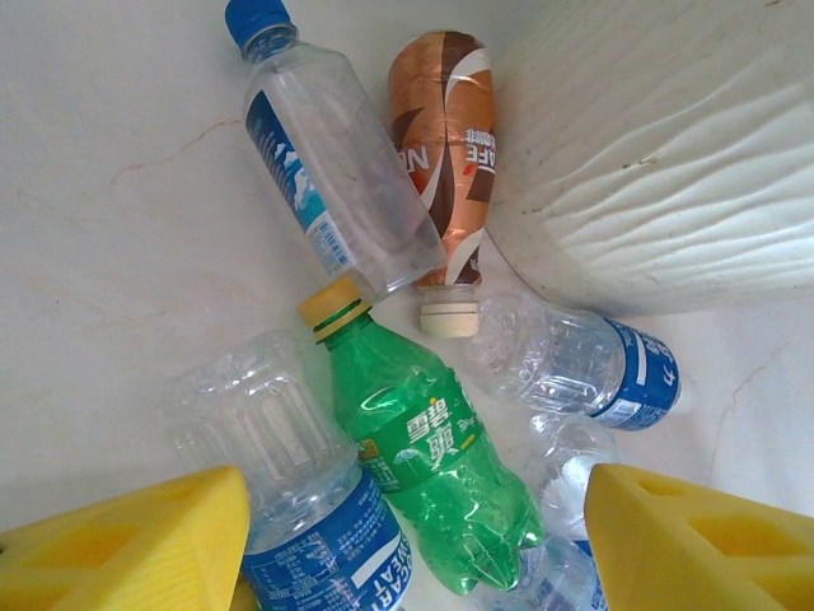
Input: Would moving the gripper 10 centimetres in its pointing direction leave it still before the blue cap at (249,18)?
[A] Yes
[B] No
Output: [A] Yes
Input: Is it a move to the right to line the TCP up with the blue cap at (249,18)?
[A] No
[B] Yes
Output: [A] No
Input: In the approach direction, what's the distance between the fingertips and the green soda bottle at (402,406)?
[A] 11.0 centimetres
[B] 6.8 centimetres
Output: [A] 11.0 centimetres
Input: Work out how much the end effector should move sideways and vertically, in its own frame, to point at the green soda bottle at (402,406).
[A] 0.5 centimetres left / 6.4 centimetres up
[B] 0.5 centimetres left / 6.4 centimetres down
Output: [B] 0.5 centimetres left / 6.4 centimetres down
